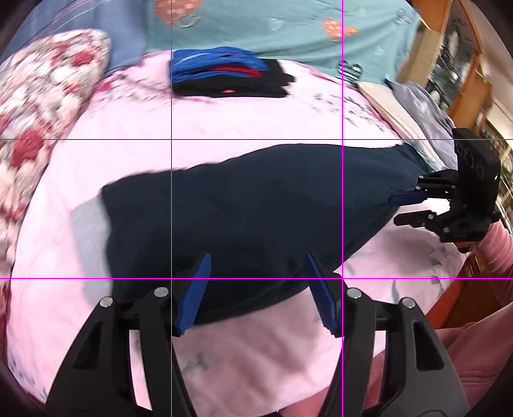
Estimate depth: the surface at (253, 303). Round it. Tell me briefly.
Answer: Roughly 0.14 m from the viewpoint.
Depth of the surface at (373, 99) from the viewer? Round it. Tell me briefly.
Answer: I'd say 0.62 m.
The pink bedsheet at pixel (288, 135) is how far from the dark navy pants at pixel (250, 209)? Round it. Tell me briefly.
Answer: My estimate is 0.21 m.
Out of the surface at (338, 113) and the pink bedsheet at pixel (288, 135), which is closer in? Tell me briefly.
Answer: The pink bedsheet at pixel (288, 135) is nearer.
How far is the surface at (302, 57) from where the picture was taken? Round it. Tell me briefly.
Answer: Its depth is about 0.59 m.
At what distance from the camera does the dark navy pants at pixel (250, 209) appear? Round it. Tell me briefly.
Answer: Approximately 0.19 m.
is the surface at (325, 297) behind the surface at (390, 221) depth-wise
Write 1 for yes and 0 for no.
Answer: 0
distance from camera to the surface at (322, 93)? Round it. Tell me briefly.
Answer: Somewhere near 0.53 m.
